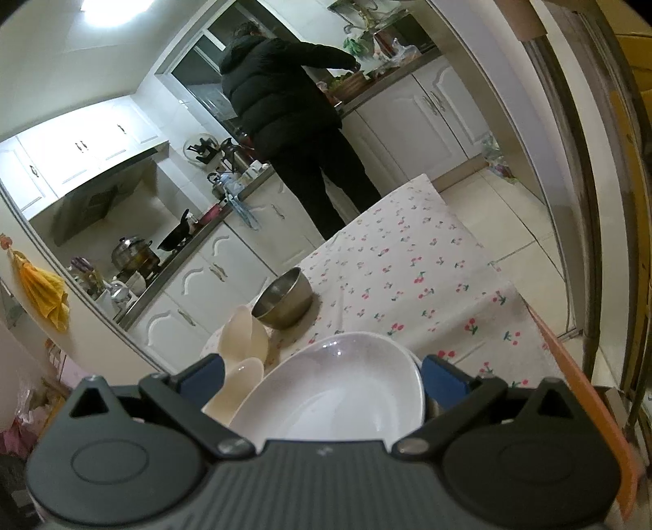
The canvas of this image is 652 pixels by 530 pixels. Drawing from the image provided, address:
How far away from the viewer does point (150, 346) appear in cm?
118.9

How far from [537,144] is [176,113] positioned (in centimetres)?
242.5

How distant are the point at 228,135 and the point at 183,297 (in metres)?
1.403

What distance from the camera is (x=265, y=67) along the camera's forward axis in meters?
1.167

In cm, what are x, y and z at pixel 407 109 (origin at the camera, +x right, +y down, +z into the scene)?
(44.9, -98.8, 147.0)

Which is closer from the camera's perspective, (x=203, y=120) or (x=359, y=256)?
(x=359, y=256)

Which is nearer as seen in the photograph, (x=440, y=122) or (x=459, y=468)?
(x=459, y=468)

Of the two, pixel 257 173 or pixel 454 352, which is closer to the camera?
pixel 454 352

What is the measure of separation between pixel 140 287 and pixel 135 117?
4.869 ft

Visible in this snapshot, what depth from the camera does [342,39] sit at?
1.800 meters

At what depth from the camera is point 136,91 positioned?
1.792 metres

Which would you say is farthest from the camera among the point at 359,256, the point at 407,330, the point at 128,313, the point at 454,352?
the point at 128,313

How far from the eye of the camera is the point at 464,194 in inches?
58.26

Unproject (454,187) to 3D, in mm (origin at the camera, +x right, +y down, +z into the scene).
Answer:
(737, -570, 1599)

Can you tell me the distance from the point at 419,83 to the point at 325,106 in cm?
55.3

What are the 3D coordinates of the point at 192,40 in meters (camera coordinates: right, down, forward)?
(-1.111, -2.024, 1.726)

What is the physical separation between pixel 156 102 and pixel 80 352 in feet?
6.890

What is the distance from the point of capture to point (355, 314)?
0.327 metres

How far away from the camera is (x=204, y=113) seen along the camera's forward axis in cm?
199.9

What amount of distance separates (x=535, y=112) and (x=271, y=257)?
192.8cm

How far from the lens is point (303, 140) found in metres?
1.395

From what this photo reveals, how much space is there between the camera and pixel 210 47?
192.3 centimetres

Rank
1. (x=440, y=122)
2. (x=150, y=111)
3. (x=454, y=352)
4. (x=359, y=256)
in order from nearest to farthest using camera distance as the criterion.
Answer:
(x=454, y=352) → (x=359, y=256) → (x=440, y=122) → (x=150, y=111)
